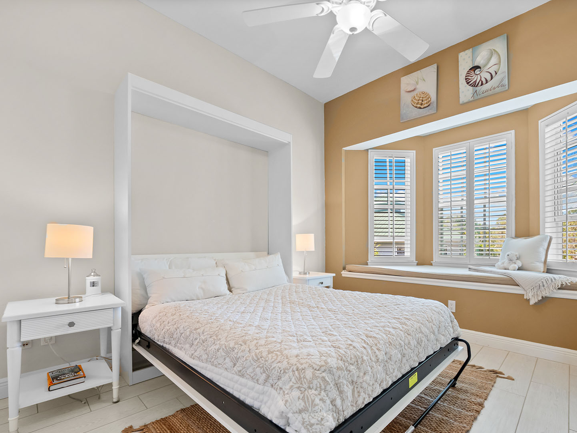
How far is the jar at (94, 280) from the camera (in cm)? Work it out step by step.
Endpoints: (92, 268), (92, 295)
Actual size ≈ 19.8 cm
Size in pixels = 295 - 268 = 27 px
Focal length ≈ 260 px
Distance = focal length * actual size / size in pixels = 260 * 19.8 / 27 = 190.7 cm
